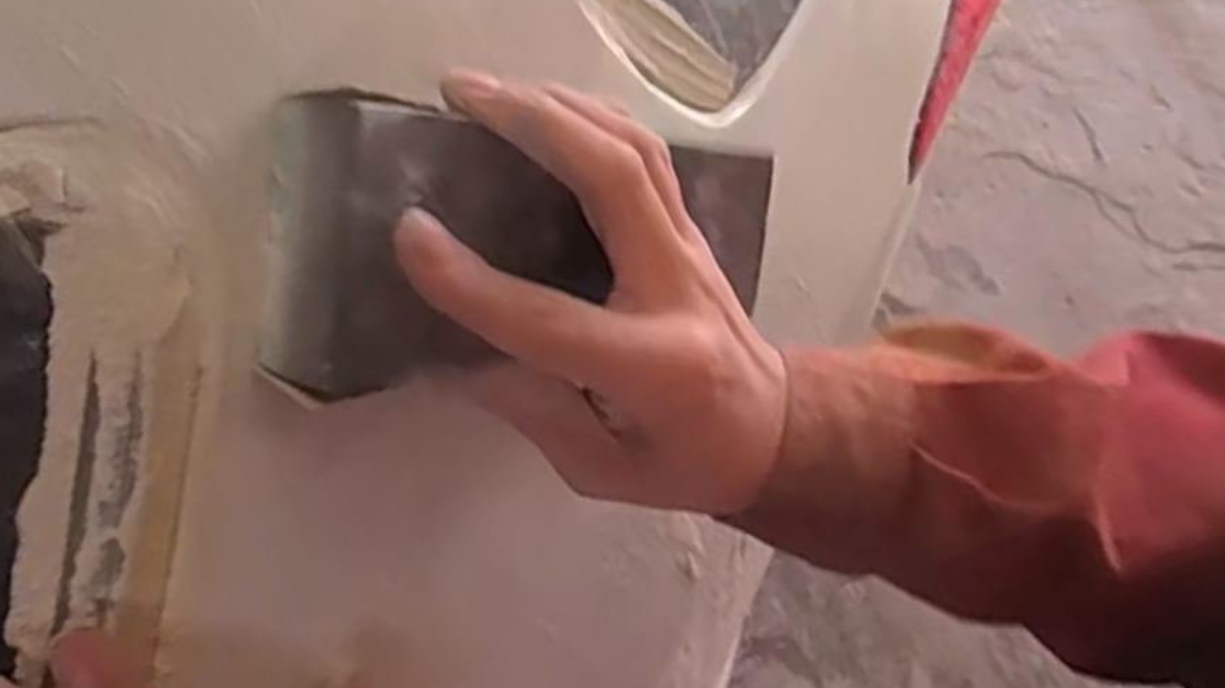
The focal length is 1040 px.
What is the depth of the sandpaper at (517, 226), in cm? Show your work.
Opposite edges: (268, 242), (760, 272)
True size ≈ 16.0 cm
Size in the image = sqrt((760 - 268)^2 + (272 - 242)^2) = 493 px
Depth = focal length * true size / size in the image = 1040 * 16.0 / 493 = 33.8 cm
